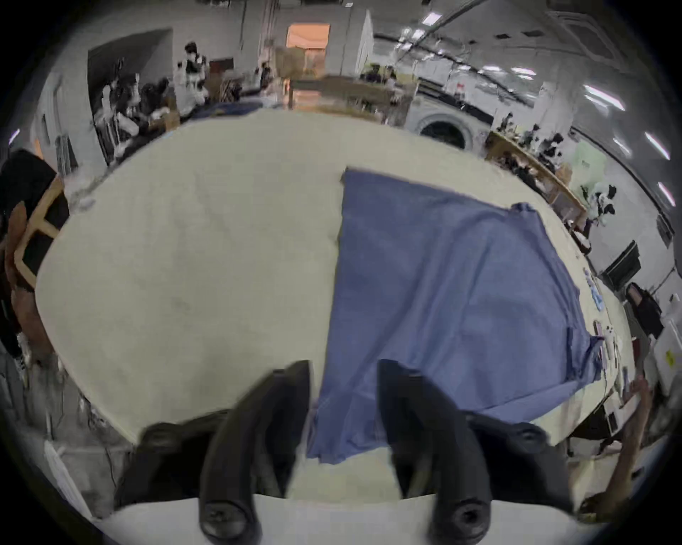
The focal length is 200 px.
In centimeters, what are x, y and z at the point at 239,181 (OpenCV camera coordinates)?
(-17.1, -15.5, 29.1)

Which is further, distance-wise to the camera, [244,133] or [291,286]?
[244,133]

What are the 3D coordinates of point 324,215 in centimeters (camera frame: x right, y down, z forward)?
(-2.3, -7.8, 26.9)

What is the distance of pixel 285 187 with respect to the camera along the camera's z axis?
0.969ft

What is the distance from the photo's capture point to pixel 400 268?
0.24 meters

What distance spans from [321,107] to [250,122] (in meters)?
1.27

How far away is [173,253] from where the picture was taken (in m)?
0.19

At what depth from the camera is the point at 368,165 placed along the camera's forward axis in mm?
395

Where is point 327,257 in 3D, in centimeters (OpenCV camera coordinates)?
(-1.5, -1.8, 22.8)

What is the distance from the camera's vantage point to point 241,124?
1.613ft

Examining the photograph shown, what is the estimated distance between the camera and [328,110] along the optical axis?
132.3cm

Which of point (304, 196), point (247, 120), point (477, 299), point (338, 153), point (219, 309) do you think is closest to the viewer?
point (219, 309)

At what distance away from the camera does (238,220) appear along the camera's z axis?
0.783 ft

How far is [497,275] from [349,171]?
313mm

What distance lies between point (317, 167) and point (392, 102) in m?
1.37

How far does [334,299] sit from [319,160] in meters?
0.31

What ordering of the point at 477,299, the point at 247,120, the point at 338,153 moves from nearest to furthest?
the point at 477,299 < the point at 338,153 < the point at 247,120

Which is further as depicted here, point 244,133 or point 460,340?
point 244,133

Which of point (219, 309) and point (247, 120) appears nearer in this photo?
point (219, 309)

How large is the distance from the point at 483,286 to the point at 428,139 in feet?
2.60

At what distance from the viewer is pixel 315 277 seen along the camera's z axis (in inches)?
8.25

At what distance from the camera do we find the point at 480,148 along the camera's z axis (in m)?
1.03

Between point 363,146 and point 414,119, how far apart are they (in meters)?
0.94
